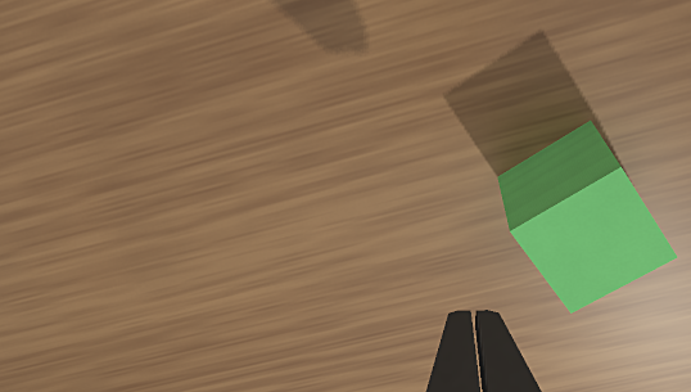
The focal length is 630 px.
Q1. What is the true 3D distance from the spot at column 62, row 287 to the block seen at column 582, row 219 (millimetres)? Return JSON.
A1. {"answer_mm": 150}

Q2. quick check: the spot at column 635, row 204 or the spot at column 0, row 107 closer to cam? Return JSON.
A2. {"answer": "spot at column 635, row 204"}

Q3. the spot at column 524, row 309 vs the block seen at column 582, row 219, which is further away
Return JSON.
A3. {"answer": "spot at column 524, row 309"}

Q4. From the viewpoint of this shot, is the spot at column 62, row 287 under 300 millimeters away? Return JSON.
A4. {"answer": true}

